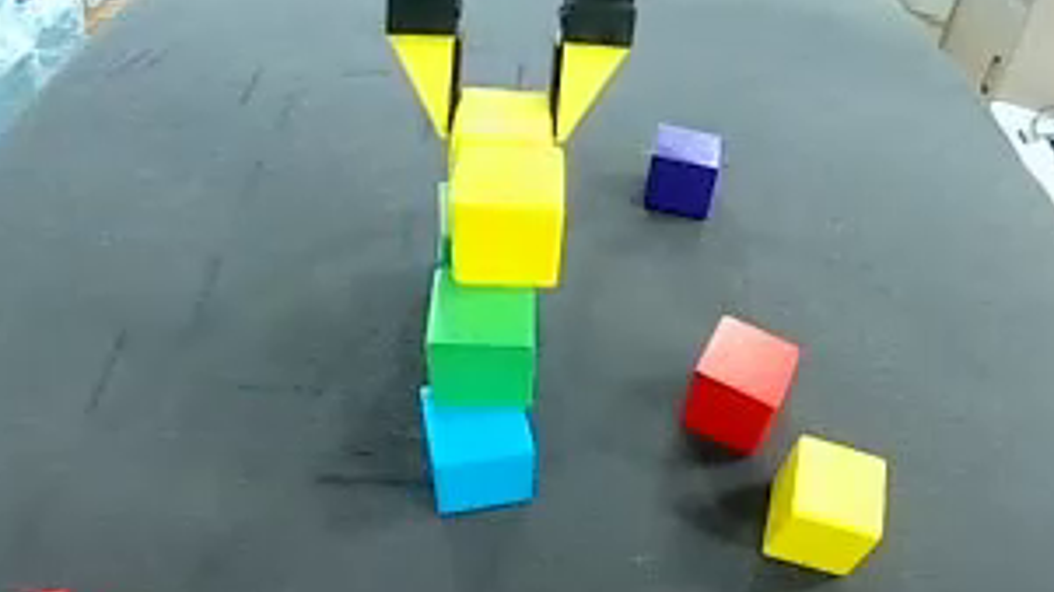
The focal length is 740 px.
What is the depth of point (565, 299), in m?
0.29
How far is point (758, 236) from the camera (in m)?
0.33
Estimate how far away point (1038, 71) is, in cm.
152.5
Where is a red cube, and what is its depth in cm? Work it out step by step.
Pixel: (740, 383)
Opposite edges: (715, 439), (762, 334)
Apparent span = √((762 − 715)² + (439 − 334)²) = 115 px
Physical span ≈ 4.0 cm
Depth = focal length × physical span / apparent span = 740 × 4.0 / 115 = 25.7 cm
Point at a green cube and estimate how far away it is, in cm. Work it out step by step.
Pixel: (474, 324)
Opposite edges: (481, 288), (481, 404)
Apparent span = 404 − 288 = 116 px
Physical span ≈ 3.3 cm
Depth = focal length × physical span / apparent span = 740 × 3.3 / 116 = 21.1 cm
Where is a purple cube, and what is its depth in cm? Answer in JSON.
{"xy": [684, 155], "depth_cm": 31.0}
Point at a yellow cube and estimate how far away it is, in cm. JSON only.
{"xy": [824, 506], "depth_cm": 21.0}
